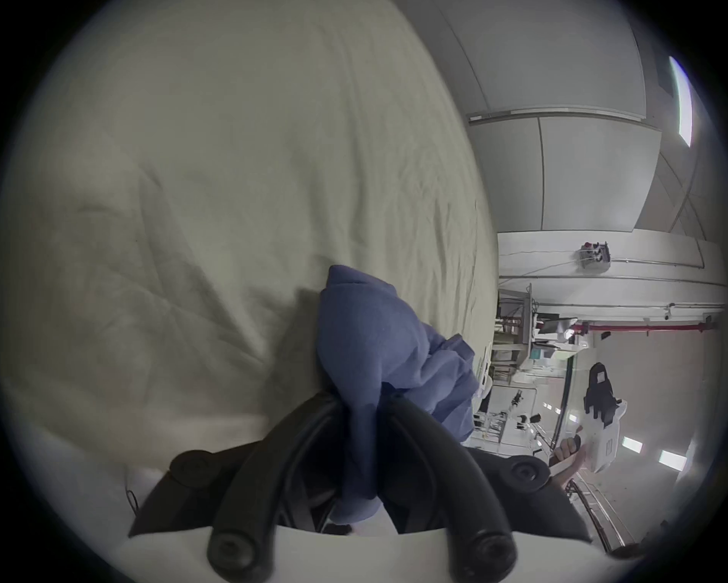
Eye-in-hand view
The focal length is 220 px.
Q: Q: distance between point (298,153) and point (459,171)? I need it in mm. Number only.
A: 462
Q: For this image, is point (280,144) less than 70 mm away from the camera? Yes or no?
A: No.
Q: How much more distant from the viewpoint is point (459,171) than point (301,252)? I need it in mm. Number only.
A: 304
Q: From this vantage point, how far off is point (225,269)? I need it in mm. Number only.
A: 94
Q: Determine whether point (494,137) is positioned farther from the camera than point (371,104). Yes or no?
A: Yes.
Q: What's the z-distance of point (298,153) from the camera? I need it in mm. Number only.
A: 117
